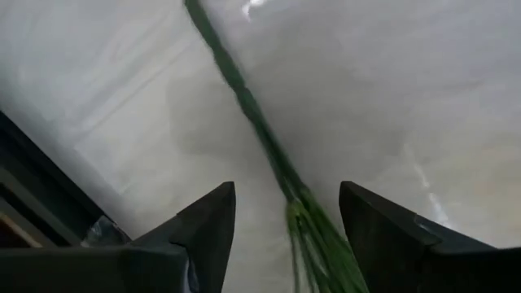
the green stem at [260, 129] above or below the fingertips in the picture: above
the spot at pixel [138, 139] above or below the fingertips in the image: above
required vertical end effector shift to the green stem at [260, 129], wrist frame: 23 mm up
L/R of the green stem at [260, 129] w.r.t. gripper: left
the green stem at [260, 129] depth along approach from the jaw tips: 20 mm
